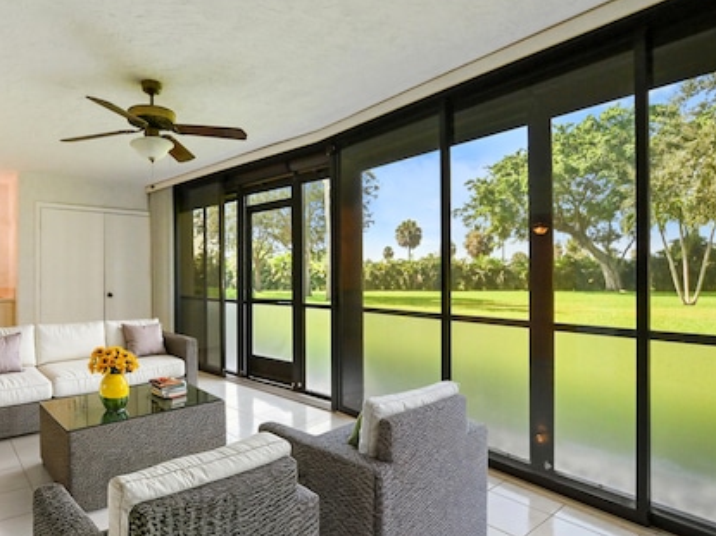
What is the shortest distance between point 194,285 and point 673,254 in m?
5.29

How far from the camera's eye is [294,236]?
5.07 meters

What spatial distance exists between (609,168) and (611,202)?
19 centimetres

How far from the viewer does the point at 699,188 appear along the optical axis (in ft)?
8.50

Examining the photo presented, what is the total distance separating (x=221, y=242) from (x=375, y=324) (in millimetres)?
2613

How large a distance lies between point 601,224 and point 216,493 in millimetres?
2540

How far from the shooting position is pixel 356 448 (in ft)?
6.38

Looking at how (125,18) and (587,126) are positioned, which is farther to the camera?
(587,126)

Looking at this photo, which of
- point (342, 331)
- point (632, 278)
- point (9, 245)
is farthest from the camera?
point (9, 245)

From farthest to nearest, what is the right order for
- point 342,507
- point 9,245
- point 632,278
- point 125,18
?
point 9,245 → point 632,278 → point 125,18 → point 342,507

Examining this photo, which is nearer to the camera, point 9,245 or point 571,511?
point 571,511

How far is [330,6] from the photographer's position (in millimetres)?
2413

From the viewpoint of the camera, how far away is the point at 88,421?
2702mm

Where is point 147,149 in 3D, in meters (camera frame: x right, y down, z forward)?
(-1.38, -0.78, 2.96)

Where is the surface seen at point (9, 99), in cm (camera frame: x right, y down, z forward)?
(-264, -128, 329)

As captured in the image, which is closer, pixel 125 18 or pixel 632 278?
pixel 125 18

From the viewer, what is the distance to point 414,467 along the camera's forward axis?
1885mm

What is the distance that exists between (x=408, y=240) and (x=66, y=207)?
4865 millimetres

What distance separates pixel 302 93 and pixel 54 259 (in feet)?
14.8

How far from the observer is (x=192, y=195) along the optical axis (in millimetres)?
6295

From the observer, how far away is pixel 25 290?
5.66 metres

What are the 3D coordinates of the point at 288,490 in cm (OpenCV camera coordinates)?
(-21, 66, 140)

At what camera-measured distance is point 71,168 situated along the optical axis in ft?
18.3
